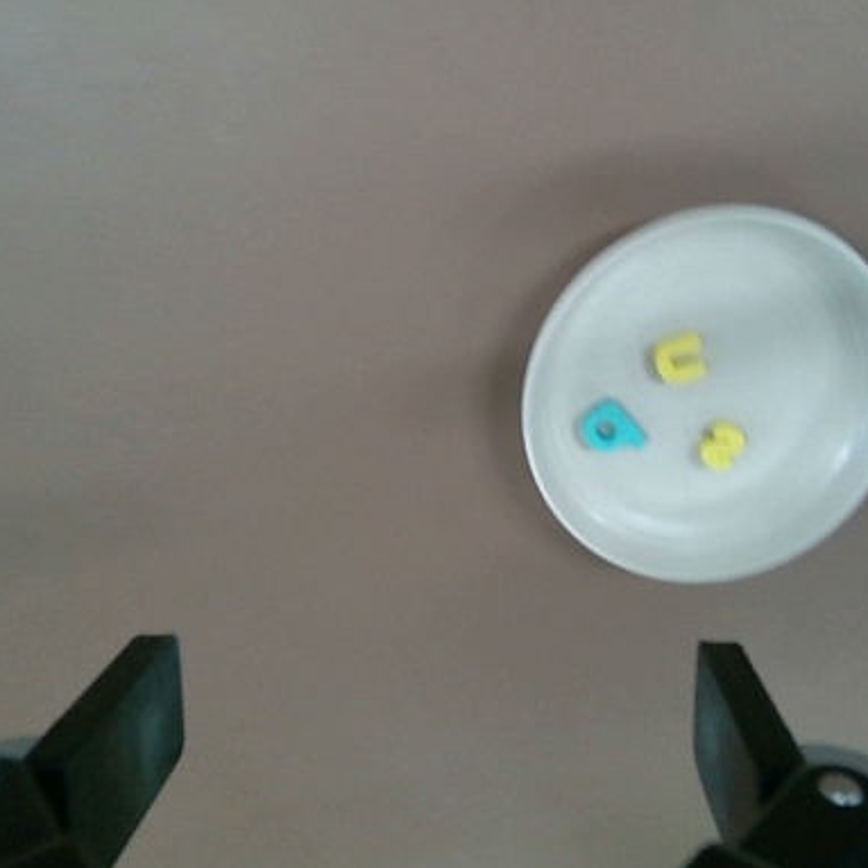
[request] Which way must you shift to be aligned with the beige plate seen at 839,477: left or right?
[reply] right
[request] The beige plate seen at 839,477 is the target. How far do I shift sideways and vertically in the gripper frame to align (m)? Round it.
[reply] 0.19 right and 0.05 down
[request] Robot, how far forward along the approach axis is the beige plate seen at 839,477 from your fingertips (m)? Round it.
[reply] 0.30
